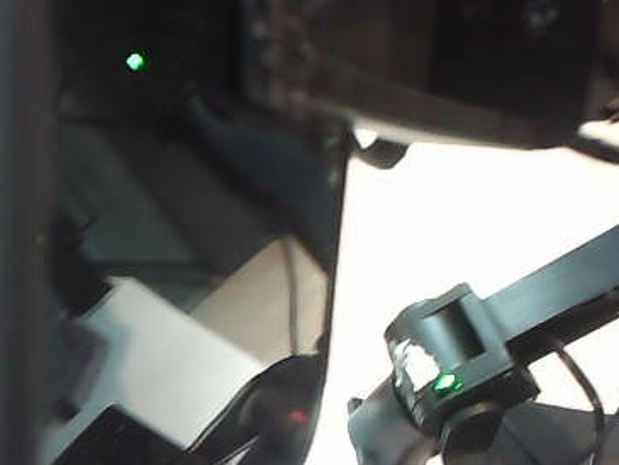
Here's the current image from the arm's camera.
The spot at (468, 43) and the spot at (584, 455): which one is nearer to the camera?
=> the spot at (468, 43)
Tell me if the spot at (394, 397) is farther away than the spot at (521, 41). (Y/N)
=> Y
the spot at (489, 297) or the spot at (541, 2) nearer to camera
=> The spot at (541, 2) is nearer.
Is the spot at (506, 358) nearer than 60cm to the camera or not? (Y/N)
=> Y
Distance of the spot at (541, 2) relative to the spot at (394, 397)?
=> roughly 41.8cm
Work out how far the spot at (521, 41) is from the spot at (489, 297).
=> Close to 36.4cm.
